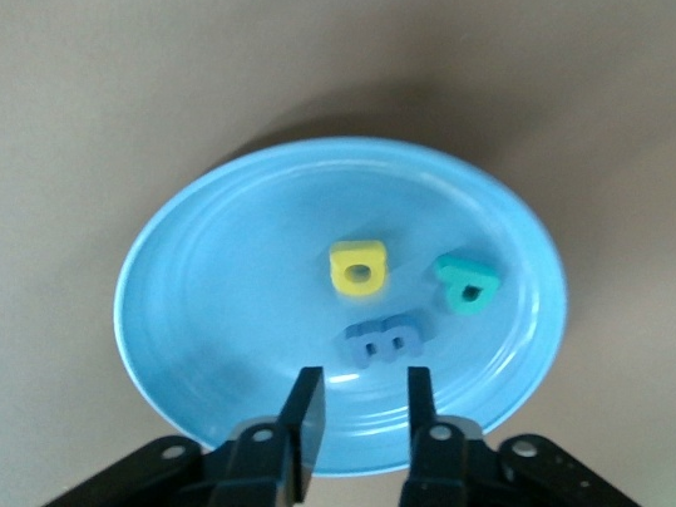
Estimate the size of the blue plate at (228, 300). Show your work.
True size ≈ 18.9 cm
Opposite edges: (114, 306), (565, 306)
Size in the image = 565 - 114 = 451 px
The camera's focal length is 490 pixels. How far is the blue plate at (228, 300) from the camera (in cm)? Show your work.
Depth = focal length · true size / size in the image = 490 · 18.9 / 451 = 20.5 cm
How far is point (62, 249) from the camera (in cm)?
20.7
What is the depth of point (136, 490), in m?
0.096
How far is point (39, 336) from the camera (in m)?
0.228
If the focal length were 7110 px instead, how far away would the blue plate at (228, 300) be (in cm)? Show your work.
Depth = focal length · true size / size in the image = 7110 · 18.9 / 451 = 298.0 cm
